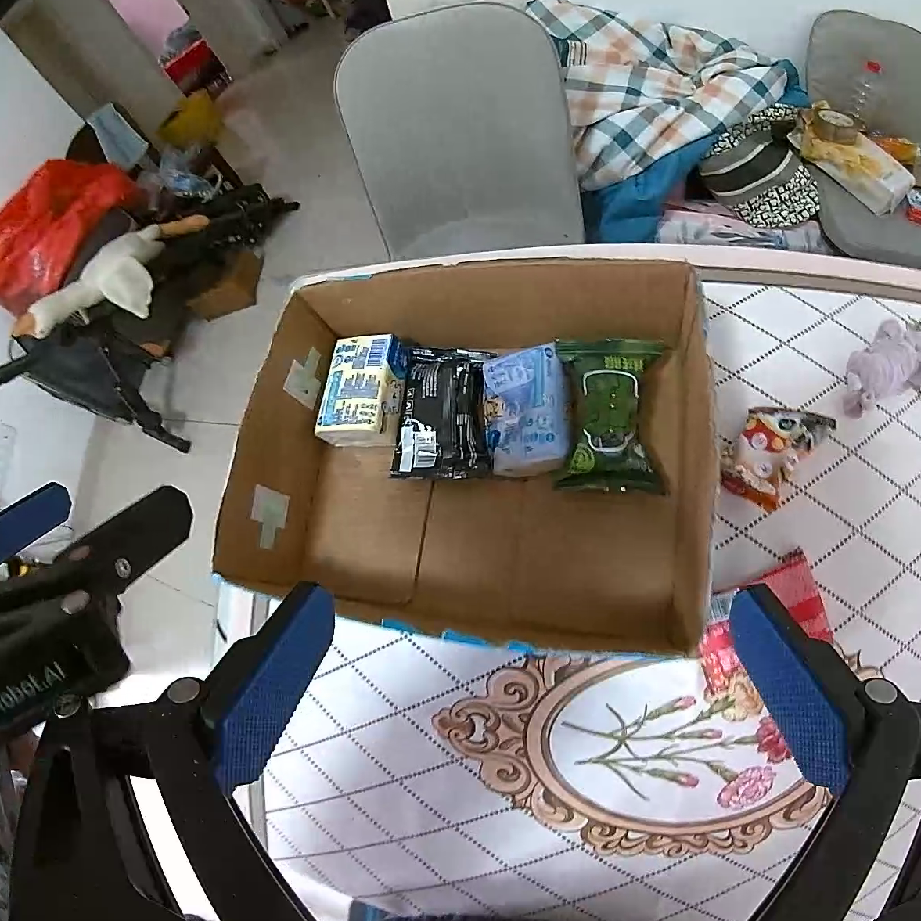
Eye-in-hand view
Which is farther from the spot the photo was taken from, the yellow pack at x=360, y=400 or the red pack at x=804, y=596? Tell me briefly. Answer: the yellow pack
How far is the light blue pack at x=525, y=419 from where the picture was taken? Tell me briefly. Answer: About 14 inches.
Depth reading at the purple plush toy? Tell me briefly. Answer: It's 12 inches away.
Tell me: the colourful snack bag or the black pack at x=444, y=422, which is nearer the camera? Tell me briefly. Answer: The colourful snack bag.
I want to know how far the green pack at x=612, y=415 is from the camera. Tell me briefly. Answer: About 13 inches from the camera.
Set the gripper width for the black pack at x=444, y=422: how wide is it? Tell me briefly. Answer: Best guess: 3 inches.
